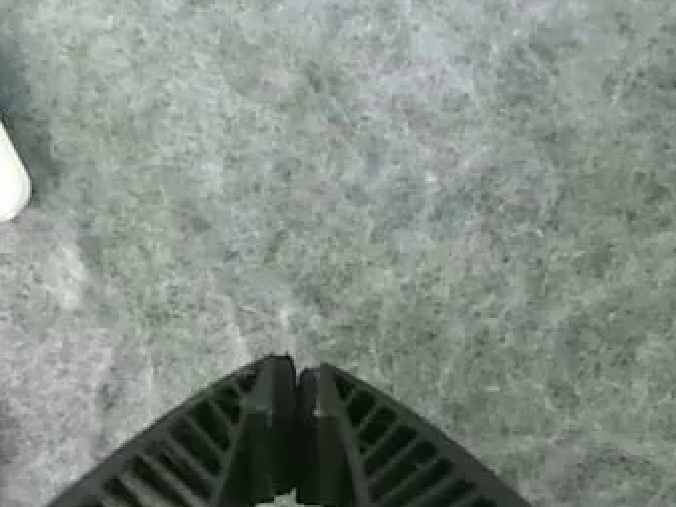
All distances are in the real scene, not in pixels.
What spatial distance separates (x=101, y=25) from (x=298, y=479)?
8.0 cm

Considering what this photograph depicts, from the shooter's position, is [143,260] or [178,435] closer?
[178,435]

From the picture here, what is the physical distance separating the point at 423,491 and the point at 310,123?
0.07m

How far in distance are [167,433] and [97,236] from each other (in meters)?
0.05

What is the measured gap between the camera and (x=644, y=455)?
0.451ft

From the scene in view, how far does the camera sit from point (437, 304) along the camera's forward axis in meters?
0.14

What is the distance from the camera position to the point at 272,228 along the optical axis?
0.473 feet

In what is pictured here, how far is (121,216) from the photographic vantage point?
5.71 inches

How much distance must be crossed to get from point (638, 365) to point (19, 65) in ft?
0.36

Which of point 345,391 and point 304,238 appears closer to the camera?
point 345,391

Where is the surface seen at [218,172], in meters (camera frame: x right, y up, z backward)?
(-0.019, 0.013, -0.146)

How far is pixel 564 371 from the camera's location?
0.14 m

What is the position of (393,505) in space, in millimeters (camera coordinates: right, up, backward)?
(6, -28, -102)

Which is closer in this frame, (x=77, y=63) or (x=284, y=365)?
(x=284, y=365)

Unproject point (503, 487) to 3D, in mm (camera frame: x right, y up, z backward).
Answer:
(18, -26, -99)

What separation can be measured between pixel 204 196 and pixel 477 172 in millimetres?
44

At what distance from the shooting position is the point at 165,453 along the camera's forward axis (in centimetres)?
10.7

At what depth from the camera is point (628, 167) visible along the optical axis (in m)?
0.14

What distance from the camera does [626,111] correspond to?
14.5 cm

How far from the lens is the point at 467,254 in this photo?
143 millimetres

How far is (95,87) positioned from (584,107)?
3.12 inches
